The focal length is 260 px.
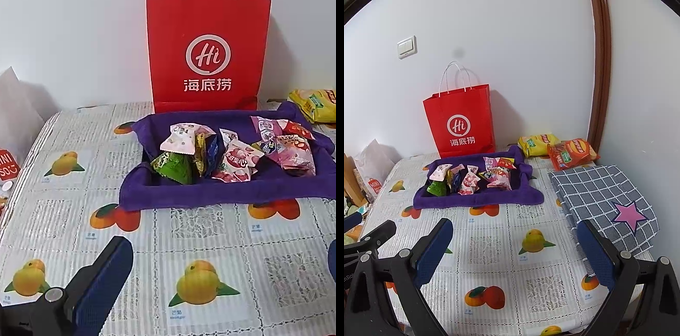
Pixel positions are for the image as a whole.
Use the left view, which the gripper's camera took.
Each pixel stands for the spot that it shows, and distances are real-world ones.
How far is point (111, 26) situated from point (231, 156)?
0.41m

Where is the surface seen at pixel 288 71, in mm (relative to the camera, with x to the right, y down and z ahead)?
(300, -254, 596)

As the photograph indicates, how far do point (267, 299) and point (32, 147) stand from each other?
0.56 meters

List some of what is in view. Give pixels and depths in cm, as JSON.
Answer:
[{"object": "snacks", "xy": [234, 151], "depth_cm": 42.4}, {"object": "purple cloth", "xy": [234, 193], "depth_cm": 38.2}]

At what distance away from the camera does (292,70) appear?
59.4 cm

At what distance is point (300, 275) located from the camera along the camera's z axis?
0.29 m

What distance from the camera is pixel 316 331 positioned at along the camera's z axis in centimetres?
23.5

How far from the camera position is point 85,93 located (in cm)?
65.0

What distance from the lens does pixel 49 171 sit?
19.34 inches

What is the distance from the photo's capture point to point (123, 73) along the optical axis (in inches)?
24.34

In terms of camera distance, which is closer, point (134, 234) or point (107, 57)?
point (134, 234)

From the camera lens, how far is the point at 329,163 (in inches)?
15.72

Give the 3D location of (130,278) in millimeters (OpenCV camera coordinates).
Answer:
(-54, 142, 325)

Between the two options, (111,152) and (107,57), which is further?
(107,57)

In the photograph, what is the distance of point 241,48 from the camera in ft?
1.49

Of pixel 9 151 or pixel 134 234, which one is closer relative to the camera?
pixel 134 234

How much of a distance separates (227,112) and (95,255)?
373 millimetres

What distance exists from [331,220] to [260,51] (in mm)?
342
